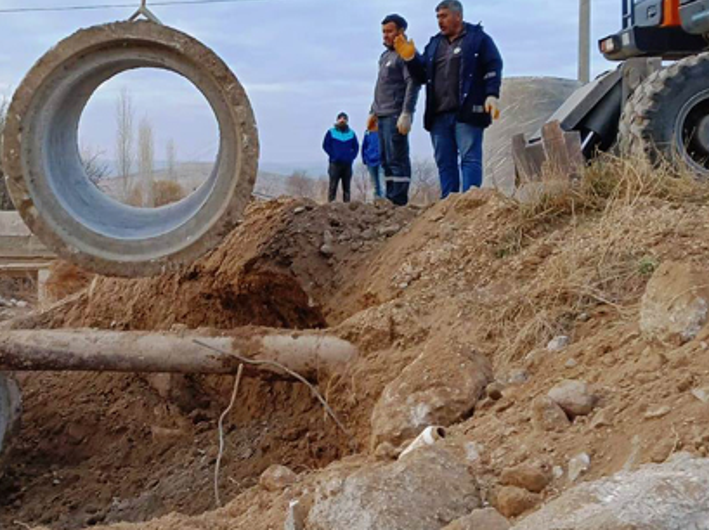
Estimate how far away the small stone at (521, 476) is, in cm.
301.8
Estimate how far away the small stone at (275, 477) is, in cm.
377.1
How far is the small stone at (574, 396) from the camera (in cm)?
331.4
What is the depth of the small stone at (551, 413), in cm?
327.7
